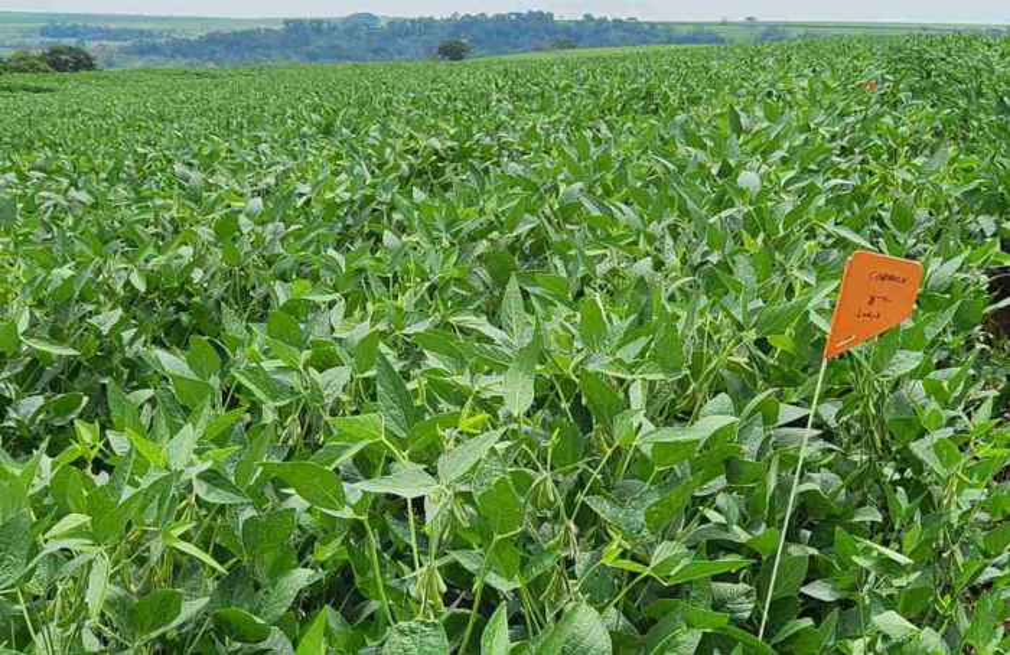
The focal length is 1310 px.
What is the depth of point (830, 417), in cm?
180.4
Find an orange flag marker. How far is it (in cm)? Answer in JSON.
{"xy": [872, 299], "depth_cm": 163.1}
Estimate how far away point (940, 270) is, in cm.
219.1
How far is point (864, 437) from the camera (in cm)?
178.7
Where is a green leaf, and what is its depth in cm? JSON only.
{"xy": [704, 569], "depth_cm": 137.4}
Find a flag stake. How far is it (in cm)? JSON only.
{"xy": [792, 498], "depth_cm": 149.3}
